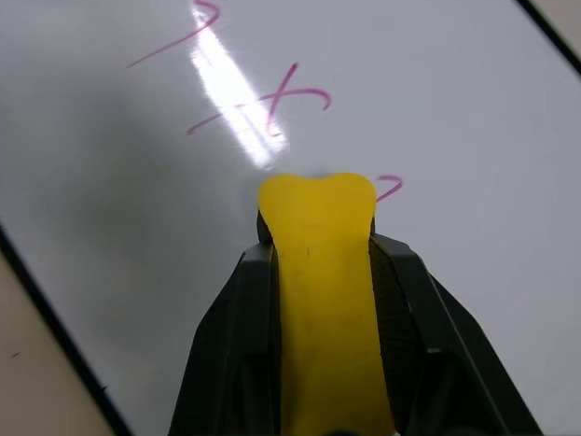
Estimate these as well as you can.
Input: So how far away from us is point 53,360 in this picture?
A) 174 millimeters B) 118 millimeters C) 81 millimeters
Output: B)
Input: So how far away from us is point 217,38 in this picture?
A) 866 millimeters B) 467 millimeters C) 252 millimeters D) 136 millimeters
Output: D)
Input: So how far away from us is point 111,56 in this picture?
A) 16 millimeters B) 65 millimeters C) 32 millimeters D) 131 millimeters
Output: D)
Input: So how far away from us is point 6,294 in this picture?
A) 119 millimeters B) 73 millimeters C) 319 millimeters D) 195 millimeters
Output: A)
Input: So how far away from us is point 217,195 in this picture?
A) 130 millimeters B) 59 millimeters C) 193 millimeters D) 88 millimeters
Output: A)
